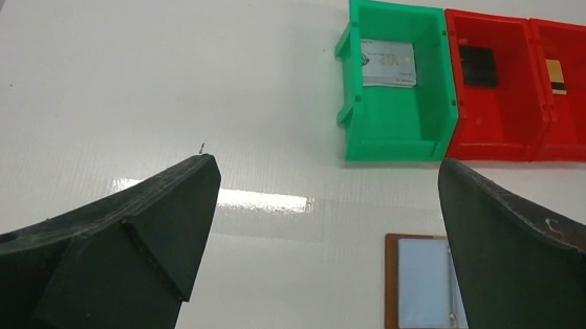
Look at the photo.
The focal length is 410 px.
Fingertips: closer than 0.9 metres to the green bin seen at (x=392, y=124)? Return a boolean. True
